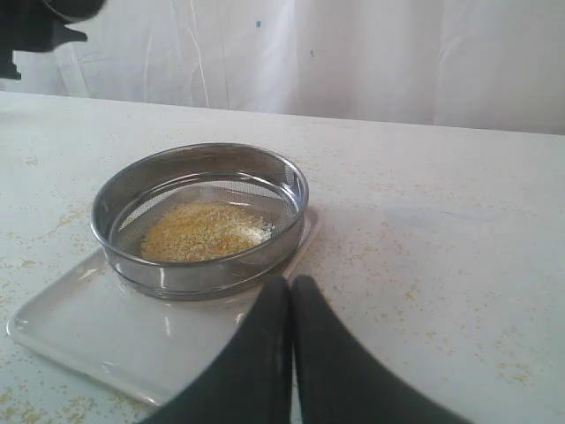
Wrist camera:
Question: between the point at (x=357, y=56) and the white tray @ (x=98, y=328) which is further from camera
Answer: I'd go with the point at (x=357, y=56).

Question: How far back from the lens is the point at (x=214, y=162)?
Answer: Depth: 51.2 centimetres.

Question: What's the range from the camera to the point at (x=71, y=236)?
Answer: Depth: 46.6 centimetres.

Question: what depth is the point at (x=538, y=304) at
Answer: The depth is 35.8 centimetres.

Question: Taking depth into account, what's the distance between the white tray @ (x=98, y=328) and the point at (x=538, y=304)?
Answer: They're about 35.6 centimetres apart.

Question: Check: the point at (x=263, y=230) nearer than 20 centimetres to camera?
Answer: no

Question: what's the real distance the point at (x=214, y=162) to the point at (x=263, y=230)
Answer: Roughly 11.7 centimetres in a straight line.

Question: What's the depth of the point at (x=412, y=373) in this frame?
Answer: Looks like 30.5 centimetres.

